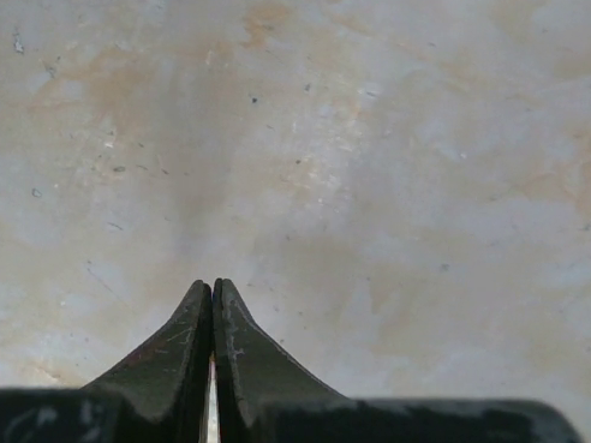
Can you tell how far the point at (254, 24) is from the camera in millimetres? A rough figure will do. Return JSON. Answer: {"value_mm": 152}
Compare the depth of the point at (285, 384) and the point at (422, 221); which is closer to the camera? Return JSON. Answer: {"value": "point at (285, 384)"}
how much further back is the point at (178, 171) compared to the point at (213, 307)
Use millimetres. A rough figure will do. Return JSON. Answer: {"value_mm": 45}
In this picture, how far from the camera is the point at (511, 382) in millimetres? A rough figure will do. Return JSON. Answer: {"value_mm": 218}
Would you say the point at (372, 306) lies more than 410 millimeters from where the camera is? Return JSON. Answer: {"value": false}
